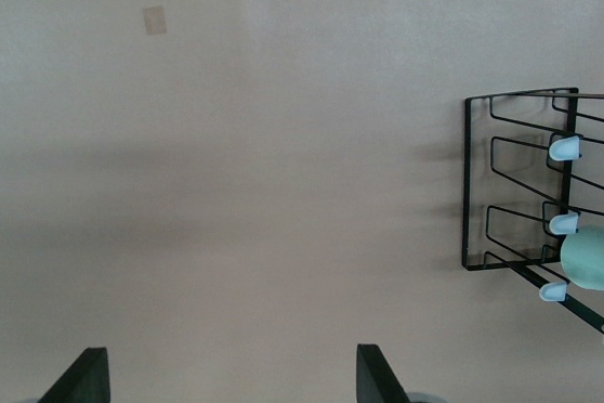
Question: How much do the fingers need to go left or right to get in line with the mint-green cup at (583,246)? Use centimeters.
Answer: Right by 32 centimeters

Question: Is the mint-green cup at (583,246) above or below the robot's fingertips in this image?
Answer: Above

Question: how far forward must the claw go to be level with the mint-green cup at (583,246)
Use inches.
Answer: 9 inches

